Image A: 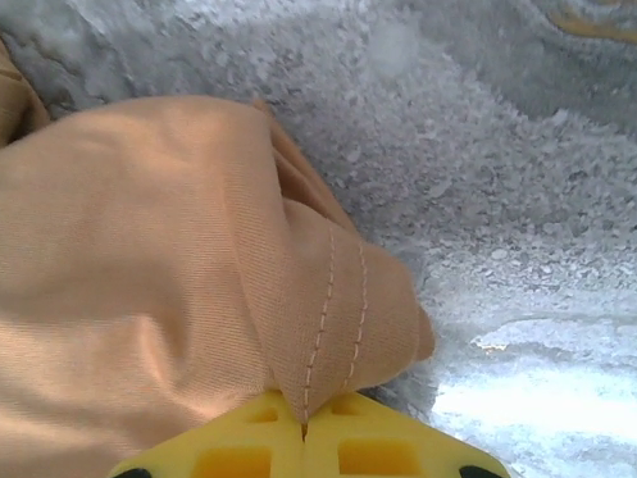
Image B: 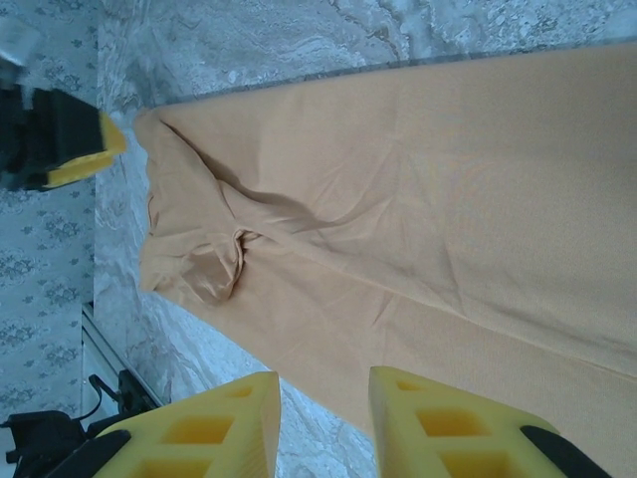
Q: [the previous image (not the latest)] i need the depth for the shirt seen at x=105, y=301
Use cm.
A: 10.1
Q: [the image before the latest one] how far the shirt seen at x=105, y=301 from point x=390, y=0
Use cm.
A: 9.1
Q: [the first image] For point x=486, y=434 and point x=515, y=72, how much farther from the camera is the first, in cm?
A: 2.5
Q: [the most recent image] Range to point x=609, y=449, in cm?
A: 15.2
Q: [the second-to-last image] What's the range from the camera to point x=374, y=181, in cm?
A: 12.6
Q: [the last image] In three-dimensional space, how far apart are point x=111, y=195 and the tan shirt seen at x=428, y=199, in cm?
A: 49.1
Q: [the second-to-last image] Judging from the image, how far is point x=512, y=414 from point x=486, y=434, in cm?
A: 1.0
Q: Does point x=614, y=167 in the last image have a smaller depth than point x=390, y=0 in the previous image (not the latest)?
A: no
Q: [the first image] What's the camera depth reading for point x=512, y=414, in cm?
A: 12.8
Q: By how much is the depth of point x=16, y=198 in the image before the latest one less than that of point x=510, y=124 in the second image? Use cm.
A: 6.3
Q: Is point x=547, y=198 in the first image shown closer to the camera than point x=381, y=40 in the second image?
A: yes
